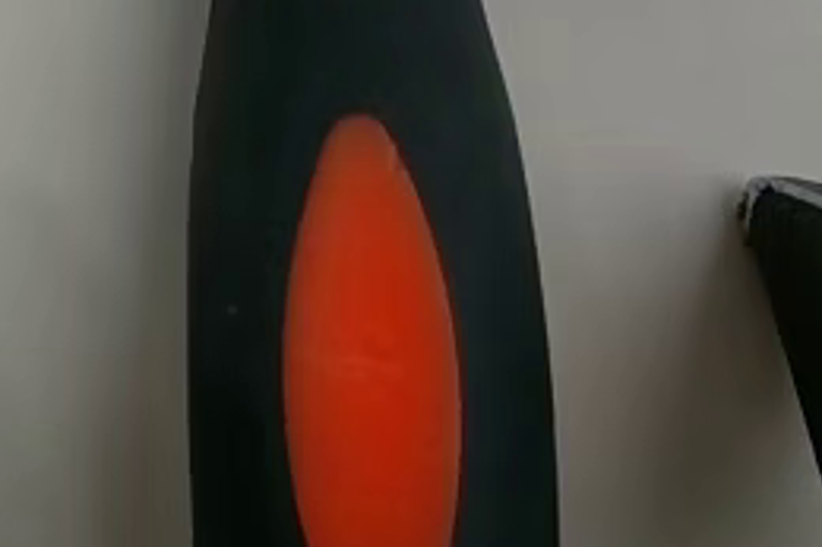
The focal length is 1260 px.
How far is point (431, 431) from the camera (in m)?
0.08
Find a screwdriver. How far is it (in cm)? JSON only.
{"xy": [368, 320], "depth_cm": 8.1}
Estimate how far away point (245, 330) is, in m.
0.08
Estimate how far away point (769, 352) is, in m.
0.10
